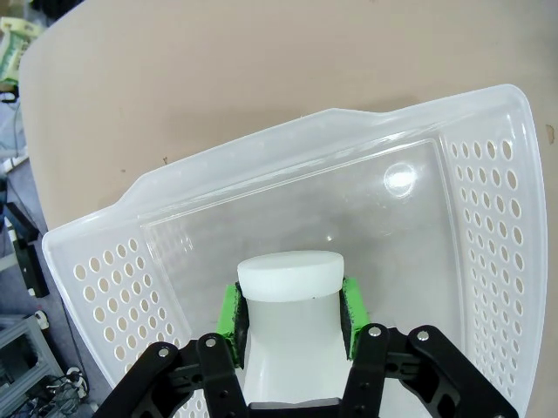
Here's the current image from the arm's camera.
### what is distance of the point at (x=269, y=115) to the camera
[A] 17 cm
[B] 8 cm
[A]

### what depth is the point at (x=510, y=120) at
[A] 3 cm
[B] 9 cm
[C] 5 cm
[B]

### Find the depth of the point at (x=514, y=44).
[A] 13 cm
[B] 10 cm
[A]

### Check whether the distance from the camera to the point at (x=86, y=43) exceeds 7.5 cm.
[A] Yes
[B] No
[A]

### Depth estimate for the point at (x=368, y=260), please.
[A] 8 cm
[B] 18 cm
[B]

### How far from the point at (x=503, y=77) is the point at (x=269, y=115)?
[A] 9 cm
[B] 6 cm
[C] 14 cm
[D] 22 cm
[C]

